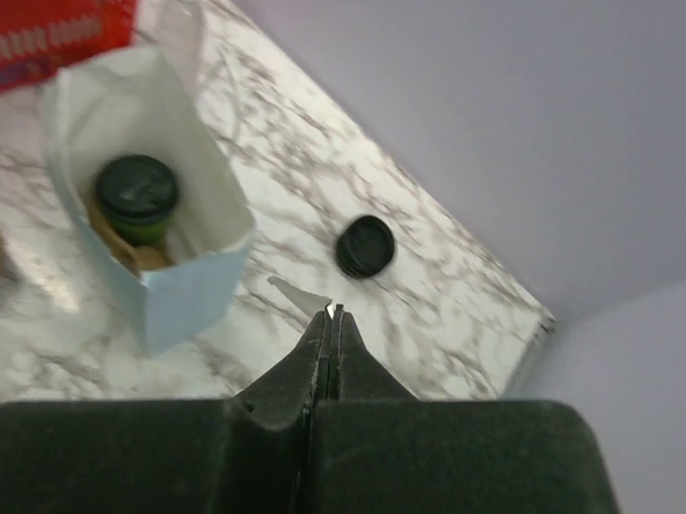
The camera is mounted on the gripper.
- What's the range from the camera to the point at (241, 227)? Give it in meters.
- Approx. 0.435m
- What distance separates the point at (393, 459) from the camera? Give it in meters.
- Approx. 0.031m
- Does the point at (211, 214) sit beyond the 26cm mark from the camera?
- Yes
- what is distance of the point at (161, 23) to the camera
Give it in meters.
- Approx. 0.630m
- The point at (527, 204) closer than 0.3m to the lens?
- No
